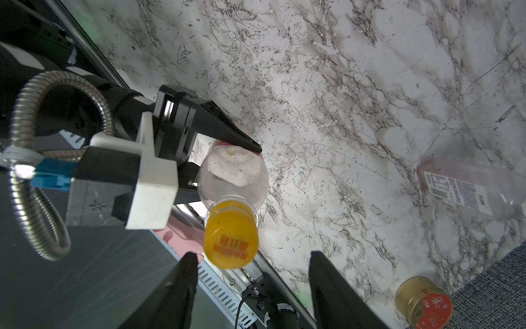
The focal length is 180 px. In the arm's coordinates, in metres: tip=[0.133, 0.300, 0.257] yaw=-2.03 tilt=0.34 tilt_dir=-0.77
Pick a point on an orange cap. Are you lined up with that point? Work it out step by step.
Orange cap: pixel (231, 245)
Spot straight below the gripper: (257, 264)
Offset right in the picture ~ -0.013 m
Offset up in the picture ~ 0.010 m
Picture right, in the arm's axes = (cos(yaw), sin(yaw)) = (cos(-2.03), sin(-2.03)) = (-0.443, -0.896)
Picture up, in the arm's axes = (-sin(yaw), cos(yaw)) = (0.896, -0.443)
Move = offset right * picture right + offset up * picture up = -0.013 * (-0.443, -0.896) + 0.010 * (0.896, -0.443) = (0.015, 0.007) m
Target = tip + move = (0.133, 0.300) + (0.015, 0.007) = (0.148, 0.307) m
Length of the move = sqrt(0.015**2 + 0.007**2) = 0.017 m
Lined up (within 0.02 m)? 0.017 < 0.02, so yes
